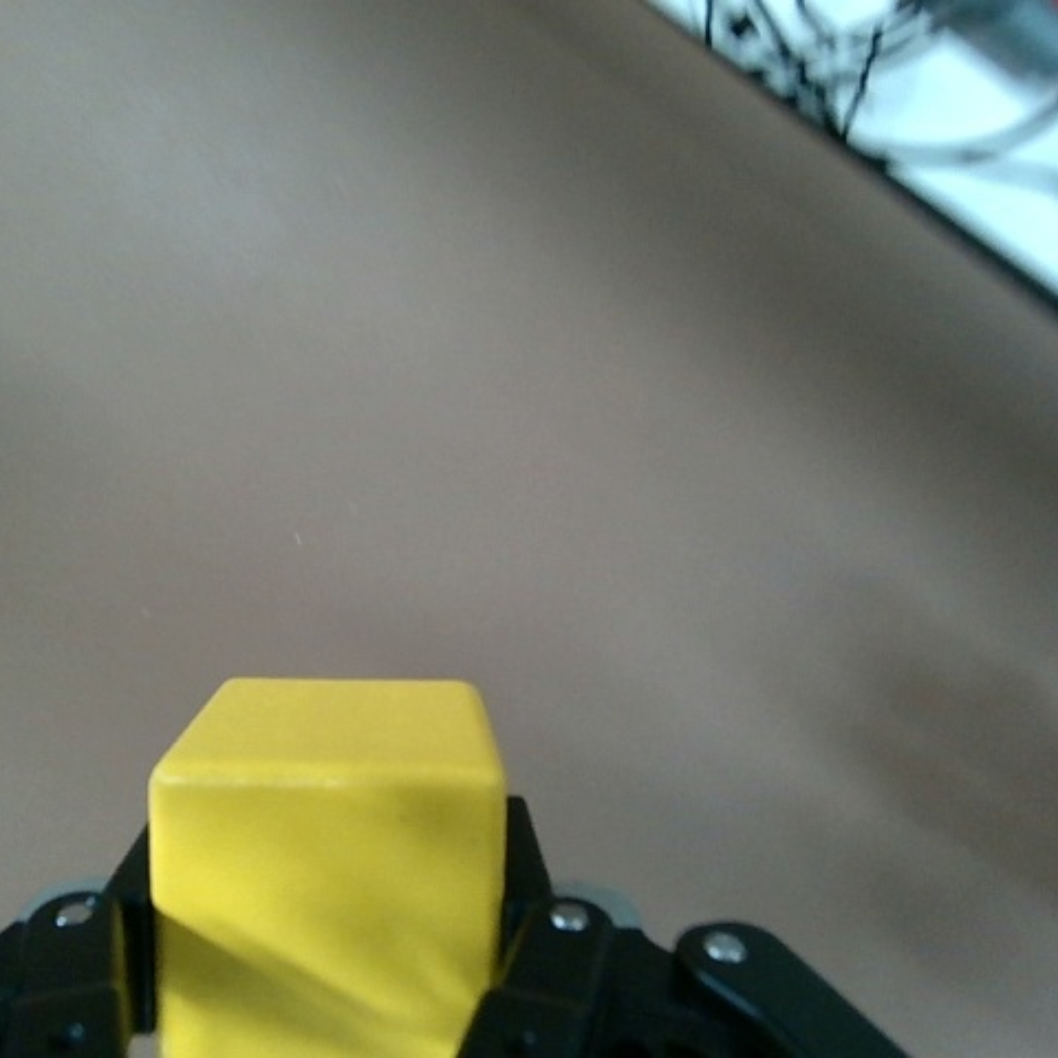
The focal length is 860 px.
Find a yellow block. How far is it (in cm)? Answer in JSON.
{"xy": [329, 810], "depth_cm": 11.8}
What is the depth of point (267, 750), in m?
0.124
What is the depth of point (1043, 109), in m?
0.439
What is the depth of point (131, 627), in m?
0.480
